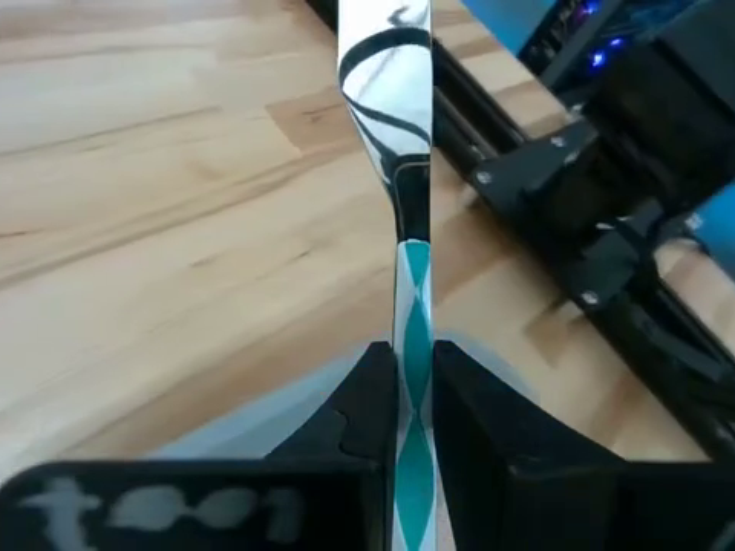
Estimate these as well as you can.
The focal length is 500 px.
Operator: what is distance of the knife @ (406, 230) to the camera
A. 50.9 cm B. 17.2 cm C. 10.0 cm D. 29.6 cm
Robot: C. 10.0 cm
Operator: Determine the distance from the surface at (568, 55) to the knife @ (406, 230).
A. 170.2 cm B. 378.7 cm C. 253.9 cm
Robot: A. 170.2 cm
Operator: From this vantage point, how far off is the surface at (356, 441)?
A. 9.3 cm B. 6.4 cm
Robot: B. 6.4 cm
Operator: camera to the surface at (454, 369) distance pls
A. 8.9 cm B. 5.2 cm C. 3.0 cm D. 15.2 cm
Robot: A. 8.9 cm
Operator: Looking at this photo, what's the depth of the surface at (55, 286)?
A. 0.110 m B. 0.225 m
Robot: B. 0.225 m
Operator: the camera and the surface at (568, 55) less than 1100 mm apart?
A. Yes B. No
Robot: B. No
